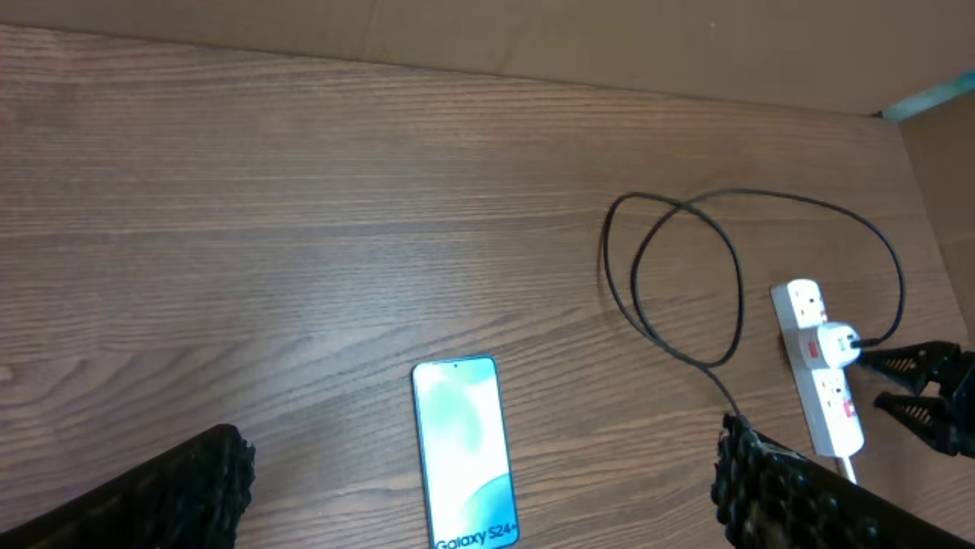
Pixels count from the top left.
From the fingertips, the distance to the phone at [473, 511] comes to 35.1 cm.
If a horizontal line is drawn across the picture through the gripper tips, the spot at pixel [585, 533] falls below it.
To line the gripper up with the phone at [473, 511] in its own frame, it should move 1.3 cm to the left and 28.2 cm down.
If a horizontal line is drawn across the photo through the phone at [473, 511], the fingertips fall above it.
